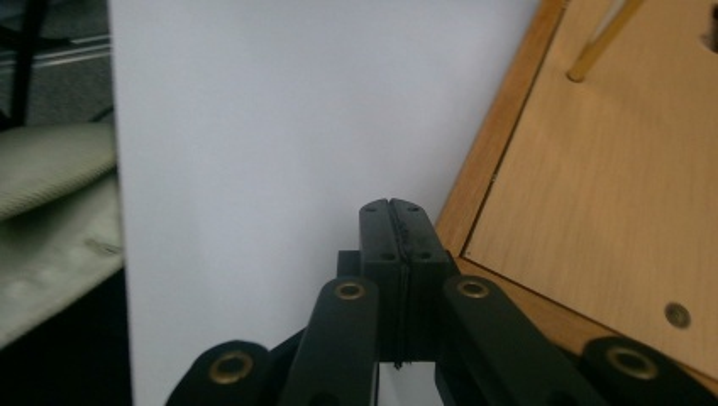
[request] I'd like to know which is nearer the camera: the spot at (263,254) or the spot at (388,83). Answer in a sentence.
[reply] From the camera's viewpoint, the closer of the spot at (263,254) and the spot at (388,83) is the spot at (263,254).
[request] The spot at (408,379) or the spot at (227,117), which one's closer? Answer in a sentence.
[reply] For the spot at (227,117) versus the spot at (408,379), closer to the camera is the spot at (408,379).
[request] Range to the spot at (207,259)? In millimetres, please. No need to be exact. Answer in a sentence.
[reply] The scene depth at the spot at (207,259) is 114 mm.
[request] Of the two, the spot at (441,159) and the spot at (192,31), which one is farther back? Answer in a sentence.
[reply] Depth comparison of the spot at (441,159) and the spot at (192,31): the farther is the spot at (192,31).
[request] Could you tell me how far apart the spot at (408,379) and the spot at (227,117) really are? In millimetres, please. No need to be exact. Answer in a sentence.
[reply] Between the spot at (408,379) and the spot at (227,117), the distance is 108 mm.
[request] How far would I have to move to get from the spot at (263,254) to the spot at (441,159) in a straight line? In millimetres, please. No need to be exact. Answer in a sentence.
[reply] The estimated distance from the spot at (441,159) to the spot at (263,254) is 70 mm.
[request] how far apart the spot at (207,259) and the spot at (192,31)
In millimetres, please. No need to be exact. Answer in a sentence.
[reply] As the crow flies, the spot at (207,259) to the spot at (192,31) is 103 mm.
